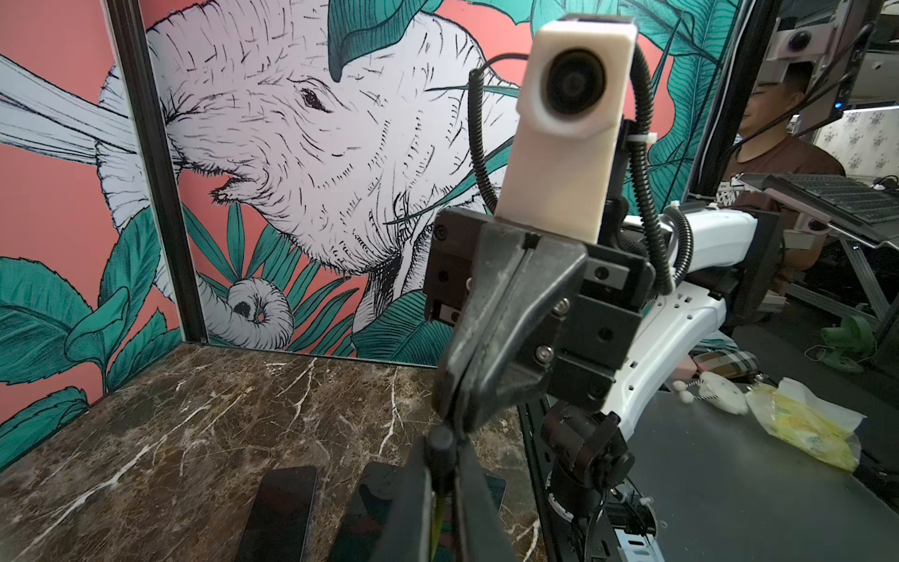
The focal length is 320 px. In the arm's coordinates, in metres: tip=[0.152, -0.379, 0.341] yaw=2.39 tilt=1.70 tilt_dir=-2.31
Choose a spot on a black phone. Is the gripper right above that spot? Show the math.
Black phone: pixel (273, 539)
Where the gripper would land: (442, 450)
Offset right in the picture ~ -0.178 m
Offset up in the picture ~ 0.170 m (measured parallel to the ground, though from here the point appears below the landing spot)
Picture right, in the arm's axes = (cos(yaw), sin(yaw)) = (cos(2.39), sin(2.39)) = (-0.731, 0.683)
Picture up, in the arm's axes = (-sin(yaw), cos(yaw)) = (-0.683, -0.731)
Move = offset right * picture right + offset up * picture up = -0.178 * (-0.731, 0.683) + 0.170 * (-0.683, -0.731) = (0.014, -0.246) m
New position = tip + move = (0.152, -0.379) + (0.014, -0.246) = (0.166, -0.625) m
Length of the move = sqrt(0.014**2 + (-0.246)**2) = 0.246 m
Lined up (within 0.02 m)? 0.246 >= 0.02, so no
